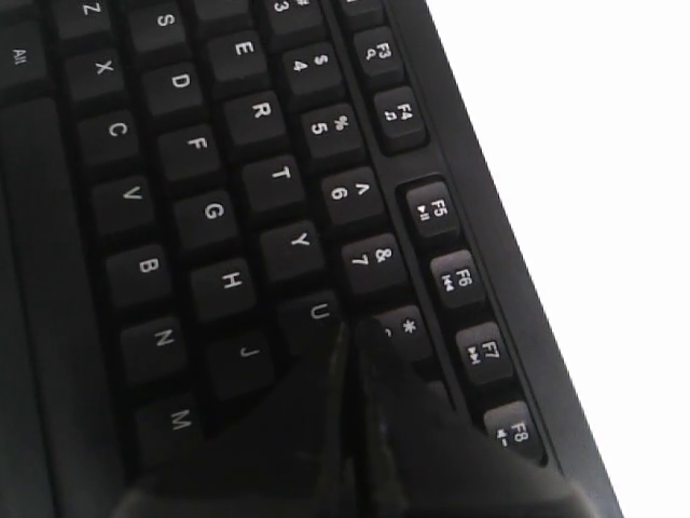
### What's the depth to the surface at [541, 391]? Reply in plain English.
From where the picture was taken, the surface at [541, 391] is about 13.3 centimeters away.

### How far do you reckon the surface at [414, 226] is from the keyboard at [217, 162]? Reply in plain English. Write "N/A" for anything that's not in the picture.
From the surface at [414, 226] to the keyboard at [217, 162] it is 5.5 centimeters.

